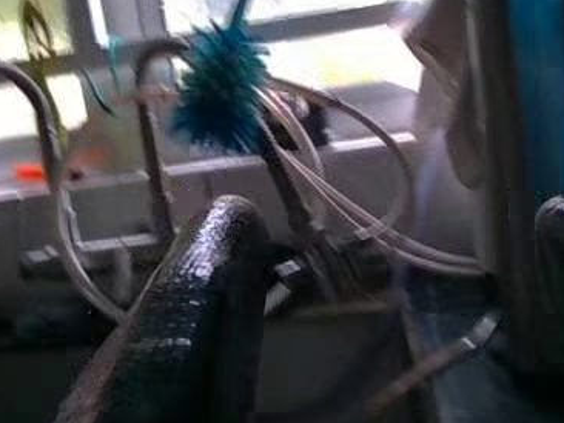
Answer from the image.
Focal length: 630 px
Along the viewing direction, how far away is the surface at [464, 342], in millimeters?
Its depth is about 422 millimeters.
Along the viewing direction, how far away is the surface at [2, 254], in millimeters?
Its depth is about 654 millimeters.
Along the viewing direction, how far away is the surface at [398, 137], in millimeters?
Its depth is about 593 millimeters.
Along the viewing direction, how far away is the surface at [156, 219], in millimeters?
Its depth is about 583 millimeters.
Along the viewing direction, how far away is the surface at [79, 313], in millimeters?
Its depth is about 619 millimeters.
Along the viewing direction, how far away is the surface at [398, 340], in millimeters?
Its depth is about 537 millimeters.
